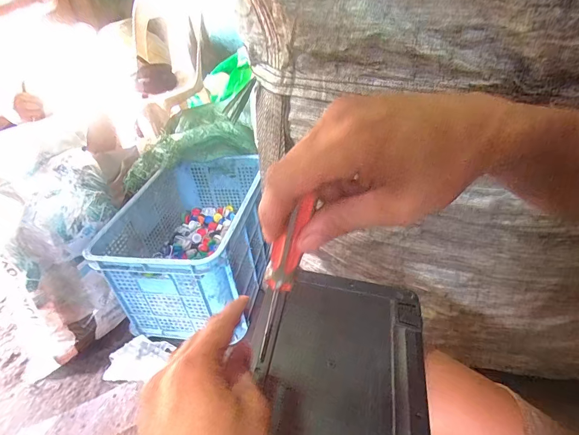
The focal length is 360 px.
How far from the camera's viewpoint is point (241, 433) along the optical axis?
0.186m

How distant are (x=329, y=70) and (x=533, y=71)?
24.3 centimetres

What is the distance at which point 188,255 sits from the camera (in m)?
1.127

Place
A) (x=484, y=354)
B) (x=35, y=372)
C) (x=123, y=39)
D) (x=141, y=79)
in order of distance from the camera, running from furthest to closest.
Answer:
(x=123, y=39) → (x=141, y=79) → (x=35, y=372) → (x=484, y=354)

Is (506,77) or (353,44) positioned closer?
(506,77)

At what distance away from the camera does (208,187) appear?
4.064ft

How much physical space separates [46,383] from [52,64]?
1.392 meters

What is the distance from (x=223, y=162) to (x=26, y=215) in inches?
21.80

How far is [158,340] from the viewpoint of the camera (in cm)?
97.2

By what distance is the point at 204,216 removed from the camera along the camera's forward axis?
1.263 m

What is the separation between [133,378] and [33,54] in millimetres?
1490

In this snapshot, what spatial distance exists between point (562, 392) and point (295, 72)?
932 mm

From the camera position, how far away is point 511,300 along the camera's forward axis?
22.48 inches

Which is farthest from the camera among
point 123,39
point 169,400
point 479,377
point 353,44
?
point 123,39

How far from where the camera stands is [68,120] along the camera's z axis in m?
1.553

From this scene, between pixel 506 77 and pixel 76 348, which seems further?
pixel 76 348

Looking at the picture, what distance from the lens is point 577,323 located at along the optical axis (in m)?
0.564

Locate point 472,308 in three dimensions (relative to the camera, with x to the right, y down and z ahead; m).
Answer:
(0.308, 0.154, 0.604)

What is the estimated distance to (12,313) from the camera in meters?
1.089

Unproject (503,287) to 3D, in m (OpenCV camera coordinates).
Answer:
(0.336, 0.110, 0.561)

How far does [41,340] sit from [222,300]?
0.572m

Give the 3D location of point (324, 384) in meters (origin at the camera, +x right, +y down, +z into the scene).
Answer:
(0.033, 0.158, 0.338)

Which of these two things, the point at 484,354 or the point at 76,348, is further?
the point at 76,348
